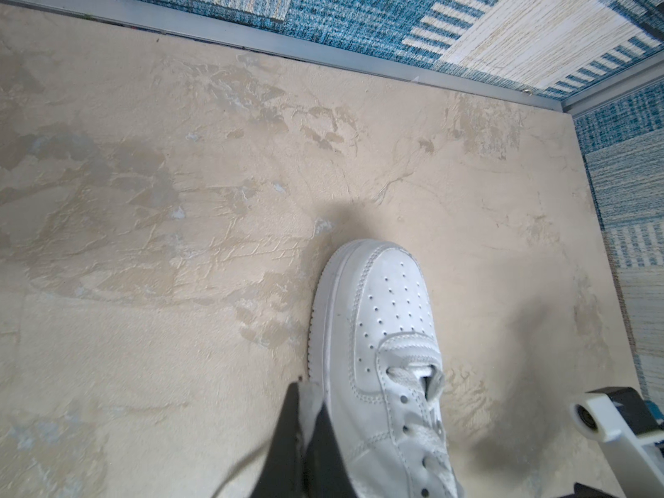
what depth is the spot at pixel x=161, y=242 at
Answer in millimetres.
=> Around 172 mm.
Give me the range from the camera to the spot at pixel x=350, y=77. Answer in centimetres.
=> Around 27.4 cm.
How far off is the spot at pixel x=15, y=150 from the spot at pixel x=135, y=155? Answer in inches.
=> Around 2.3 in.
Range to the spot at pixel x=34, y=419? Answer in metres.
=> Around 0.132 m.
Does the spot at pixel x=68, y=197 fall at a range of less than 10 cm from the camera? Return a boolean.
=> False
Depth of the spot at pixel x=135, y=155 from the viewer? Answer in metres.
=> Around 0.170 m.
